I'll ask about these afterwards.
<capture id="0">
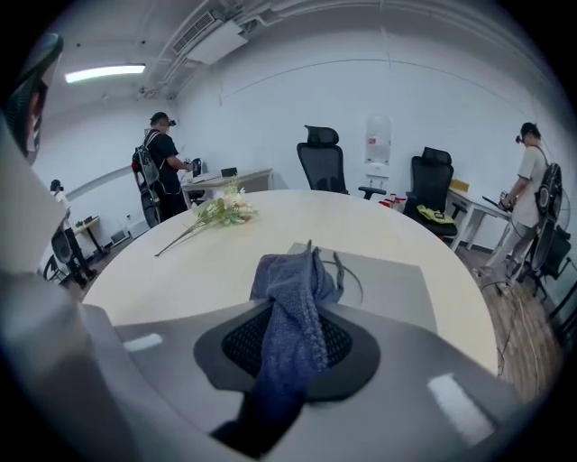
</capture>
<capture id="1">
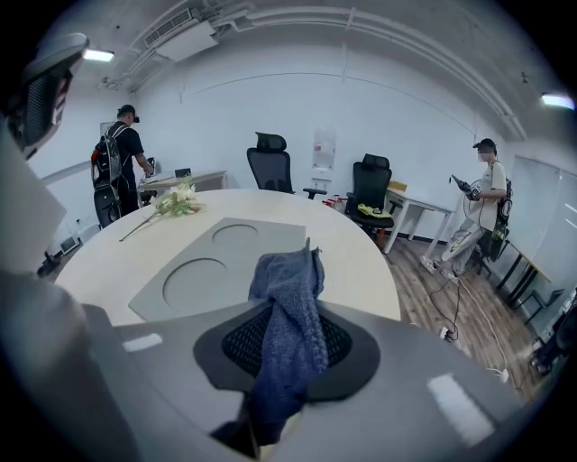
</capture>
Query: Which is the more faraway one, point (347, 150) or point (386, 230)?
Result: point (386, 230)
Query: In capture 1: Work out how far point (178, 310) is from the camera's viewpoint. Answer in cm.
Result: 11.0 centimetres or so.
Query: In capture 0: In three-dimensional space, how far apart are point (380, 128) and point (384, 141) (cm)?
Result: 13.3 centimetres or so.
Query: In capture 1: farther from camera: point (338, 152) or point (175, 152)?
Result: point (175, 152)
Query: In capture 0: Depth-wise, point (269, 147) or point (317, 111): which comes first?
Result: I'd say point (317, 111).
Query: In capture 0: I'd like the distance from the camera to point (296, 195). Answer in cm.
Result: Around 61.5 centimetres.
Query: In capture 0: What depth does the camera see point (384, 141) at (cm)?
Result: I'd estimate 105.0 centimetres.
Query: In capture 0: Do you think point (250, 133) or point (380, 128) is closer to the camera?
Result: Point (380, 128), I think.
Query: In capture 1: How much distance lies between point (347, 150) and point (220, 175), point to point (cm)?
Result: It's about 178.4 centimetres.
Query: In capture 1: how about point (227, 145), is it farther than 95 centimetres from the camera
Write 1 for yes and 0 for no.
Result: 1
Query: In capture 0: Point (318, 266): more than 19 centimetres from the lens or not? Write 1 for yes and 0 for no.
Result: 0
